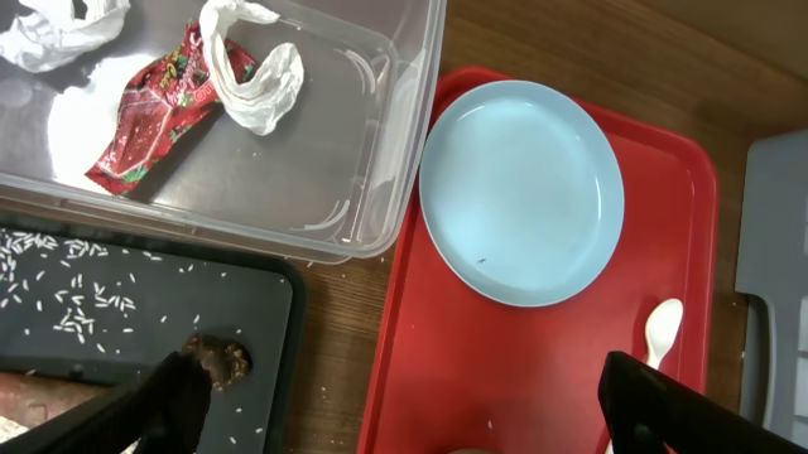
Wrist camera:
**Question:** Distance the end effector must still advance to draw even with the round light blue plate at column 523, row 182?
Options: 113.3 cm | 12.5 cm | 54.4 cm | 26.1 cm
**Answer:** 26.1 cm

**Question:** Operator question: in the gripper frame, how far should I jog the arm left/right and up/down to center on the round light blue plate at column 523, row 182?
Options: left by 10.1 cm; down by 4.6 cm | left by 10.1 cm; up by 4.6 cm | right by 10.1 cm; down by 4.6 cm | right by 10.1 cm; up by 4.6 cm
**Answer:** right by 10.1 cm; down by 4.6 cm

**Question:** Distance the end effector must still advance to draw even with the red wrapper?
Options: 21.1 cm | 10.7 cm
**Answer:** 21.1 cm

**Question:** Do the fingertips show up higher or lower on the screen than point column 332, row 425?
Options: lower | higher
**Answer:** higher

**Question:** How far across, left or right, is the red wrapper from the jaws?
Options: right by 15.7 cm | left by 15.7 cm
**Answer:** left by 15.7 cm

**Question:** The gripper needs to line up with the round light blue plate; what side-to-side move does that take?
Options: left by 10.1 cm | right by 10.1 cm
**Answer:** right by 10.1 cm

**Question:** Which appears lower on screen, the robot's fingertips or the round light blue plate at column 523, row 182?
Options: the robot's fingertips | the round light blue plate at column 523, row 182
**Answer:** the robot's fingertips

